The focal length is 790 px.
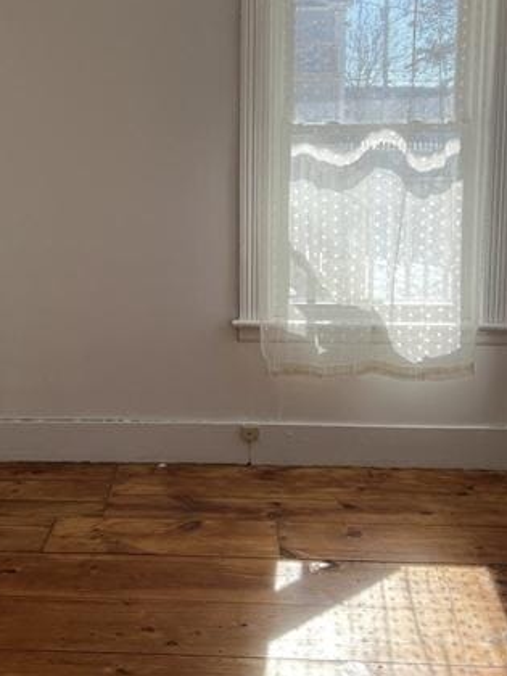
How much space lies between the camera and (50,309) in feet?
10.5

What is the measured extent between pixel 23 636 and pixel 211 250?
1585 millimetres

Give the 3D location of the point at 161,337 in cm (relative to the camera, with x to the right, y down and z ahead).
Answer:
(-38, -1, 325)

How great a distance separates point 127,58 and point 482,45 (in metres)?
1.35

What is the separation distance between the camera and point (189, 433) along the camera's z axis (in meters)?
3.33

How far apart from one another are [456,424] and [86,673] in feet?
6.14

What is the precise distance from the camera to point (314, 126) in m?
3.03

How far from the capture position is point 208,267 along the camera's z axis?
3.20m

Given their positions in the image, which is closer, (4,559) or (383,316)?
(4,559)

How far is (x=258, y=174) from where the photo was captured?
3075 millimetres

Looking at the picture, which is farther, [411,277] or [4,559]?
[411,277]

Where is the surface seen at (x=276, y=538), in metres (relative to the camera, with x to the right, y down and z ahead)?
(0.07, 0.67, 2.78)

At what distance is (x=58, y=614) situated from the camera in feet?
7.61

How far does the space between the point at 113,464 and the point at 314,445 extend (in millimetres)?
836

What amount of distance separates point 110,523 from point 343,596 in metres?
0.85

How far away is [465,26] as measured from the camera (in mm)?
2952

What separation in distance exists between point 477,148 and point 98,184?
148 cm

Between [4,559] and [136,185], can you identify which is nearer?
[4,559]

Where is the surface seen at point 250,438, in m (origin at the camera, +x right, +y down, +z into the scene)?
(-0.02, 0.41, 3.34)

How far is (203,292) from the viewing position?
322 centimetres

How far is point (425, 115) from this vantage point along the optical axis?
3.02 metres
